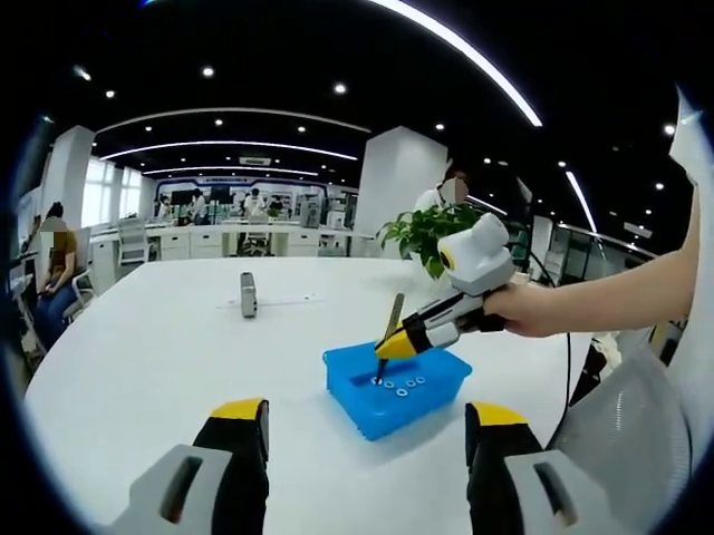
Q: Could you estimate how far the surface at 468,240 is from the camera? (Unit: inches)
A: 8.7 in
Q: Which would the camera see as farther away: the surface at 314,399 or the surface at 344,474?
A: the surface at 314,399
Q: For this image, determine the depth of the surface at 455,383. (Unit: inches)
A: 10.5 in
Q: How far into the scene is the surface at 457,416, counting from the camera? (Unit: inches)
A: 10.1 in
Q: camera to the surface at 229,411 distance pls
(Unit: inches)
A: 3.2 in
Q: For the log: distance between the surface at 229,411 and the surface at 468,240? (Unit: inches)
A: 9.4 in
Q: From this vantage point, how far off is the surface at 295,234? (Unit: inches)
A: 100.8 in
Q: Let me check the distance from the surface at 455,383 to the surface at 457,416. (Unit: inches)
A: 1.8 in
